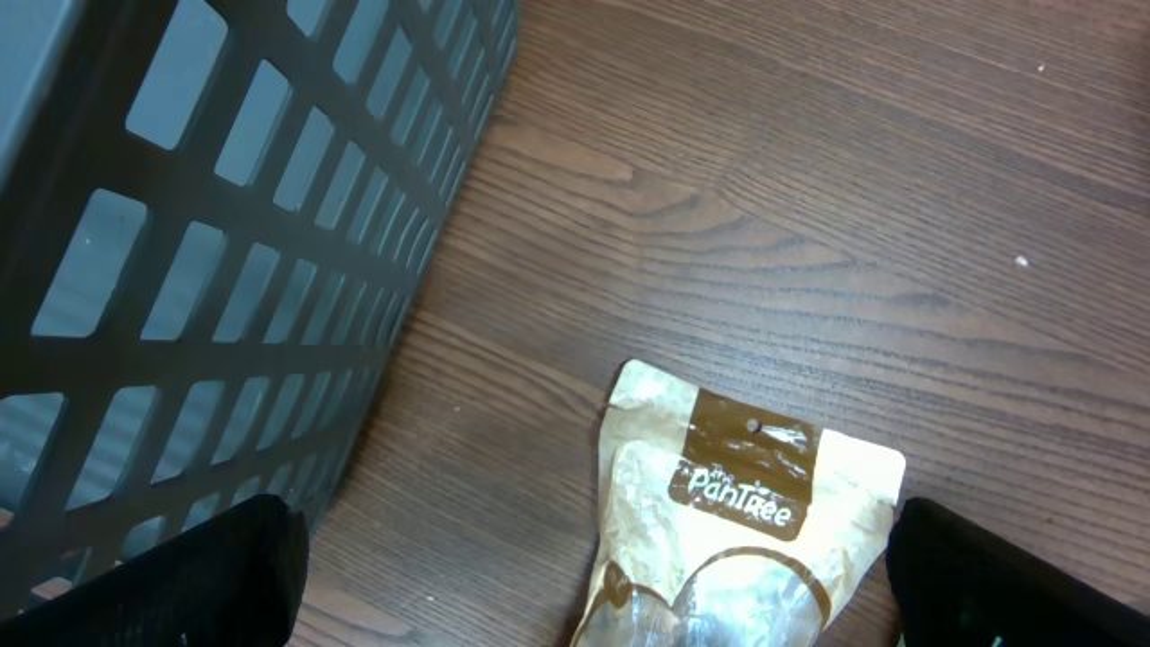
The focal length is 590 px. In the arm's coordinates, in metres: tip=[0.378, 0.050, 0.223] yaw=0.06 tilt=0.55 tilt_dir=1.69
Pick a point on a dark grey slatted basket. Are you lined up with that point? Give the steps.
Dark grey slatted basket: pixel (198, 234)
Where the gripper would land: (590, 426)
Error right in the image ~ -0.080 m
Error up in the image ~ 0.054 m
Image right, in the arm's axes = (cos(yaw), sin(yaw)) = (cos(0.06), sin(0.06)) = (0.998, 0.060)
Image up, in the arm's axes = (-sin(yaw), cos(yaw)) = (-0.060, 0.998)
Move = error right * image right + error up * image up = -0.080 * (0.998, 0.060) + 0.054 * (-0.060, 0.998) = (-0.083, 0.049) m
New position = tip + move = (0.378, 0.050) + (-0.083, 0.049) = (0.295, 0.099) m
Distance to move = sqrt((-0.083)**2 + 0.049**2) = 0.096 m
Lined up (within 0.02 m)? 0.096 >= 0.02, so no
